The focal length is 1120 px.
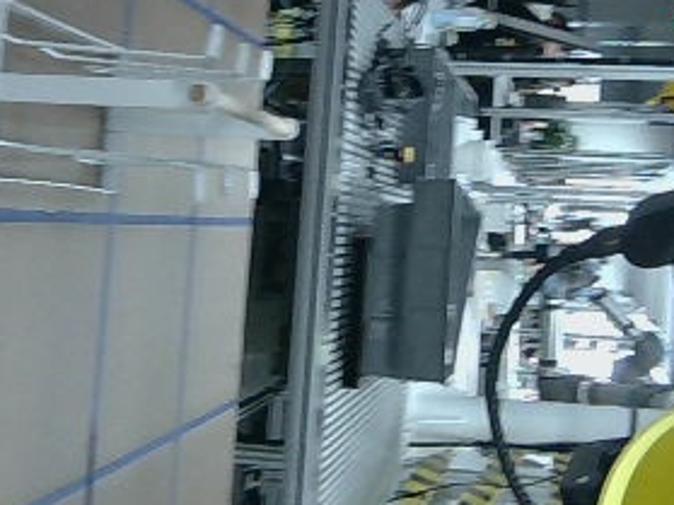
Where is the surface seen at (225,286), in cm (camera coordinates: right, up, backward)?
(-13.8, -4.1, -140.6)

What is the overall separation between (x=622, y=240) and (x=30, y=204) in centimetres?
59.1

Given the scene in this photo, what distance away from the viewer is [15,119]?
0.857 meters

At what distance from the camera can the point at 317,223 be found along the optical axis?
1.943 meters

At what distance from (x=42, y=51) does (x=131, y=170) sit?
0.221 meters

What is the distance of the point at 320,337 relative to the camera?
75.96 inches

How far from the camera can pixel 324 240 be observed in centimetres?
194.2

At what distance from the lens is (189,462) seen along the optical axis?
132.2 centimetres

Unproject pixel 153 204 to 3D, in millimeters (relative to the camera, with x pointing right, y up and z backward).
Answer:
(-189, 50, -1153)

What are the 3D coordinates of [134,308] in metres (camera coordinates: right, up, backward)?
(-0.201, -0.054, -1.125)

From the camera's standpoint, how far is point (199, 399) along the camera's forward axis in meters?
1.337

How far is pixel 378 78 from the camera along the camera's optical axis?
214.9 centimetres

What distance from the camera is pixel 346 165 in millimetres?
2008

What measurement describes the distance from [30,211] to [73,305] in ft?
0.400

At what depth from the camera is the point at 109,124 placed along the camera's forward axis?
102.0 centimetres

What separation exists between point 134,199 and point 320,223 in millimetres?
859
